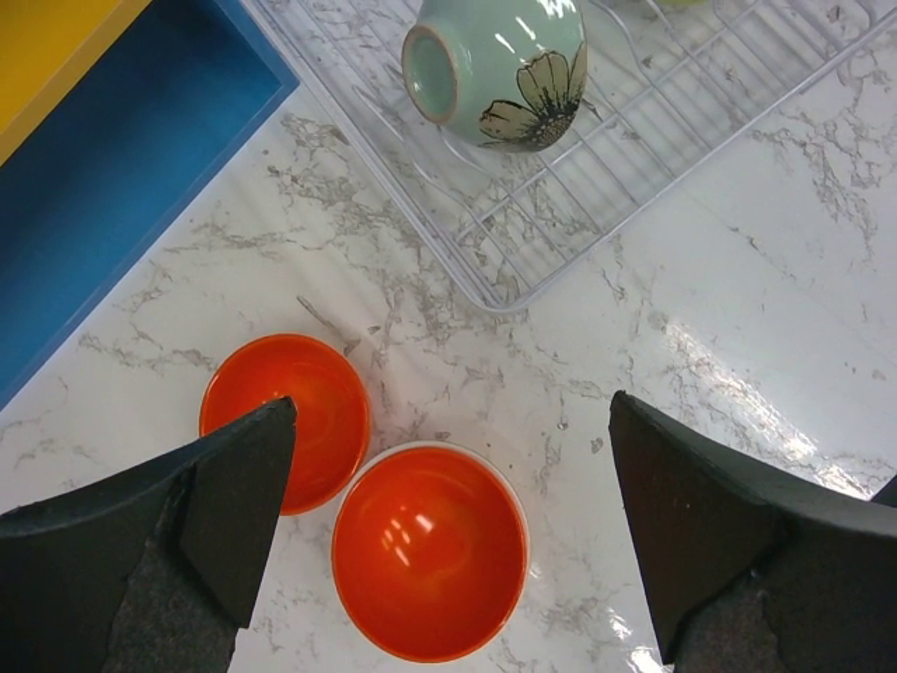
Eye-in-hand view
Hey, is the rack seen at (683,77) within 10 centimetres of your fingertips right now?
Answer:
Nope
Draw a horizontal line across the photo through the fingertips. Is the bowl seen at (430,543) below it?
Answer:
Yep
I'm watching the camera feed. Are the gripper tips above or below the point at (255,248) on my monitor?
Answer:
Below
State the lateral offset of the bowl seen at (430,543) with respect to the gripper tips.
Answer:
1.4 centimetres left
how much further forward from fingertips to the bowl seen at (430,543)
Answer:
Approximately 3.5 centimetres
